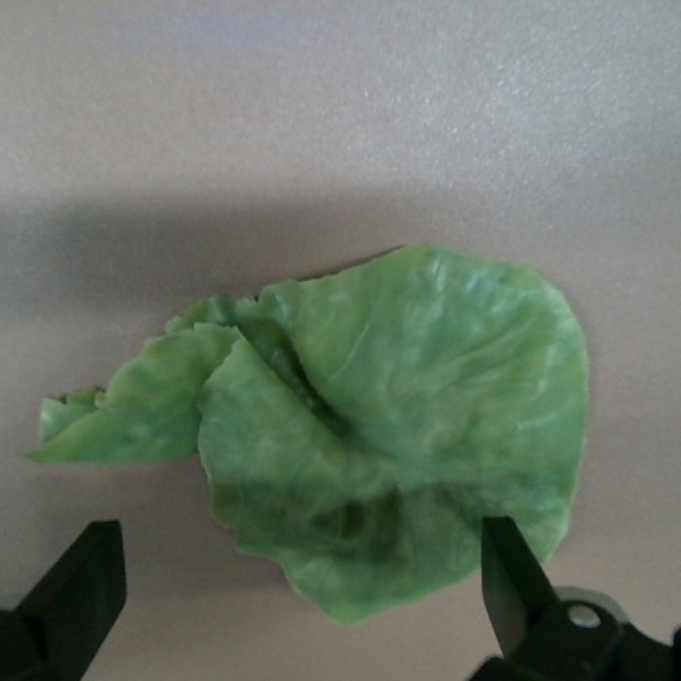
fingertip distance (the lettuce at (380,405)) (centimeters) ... 3.9
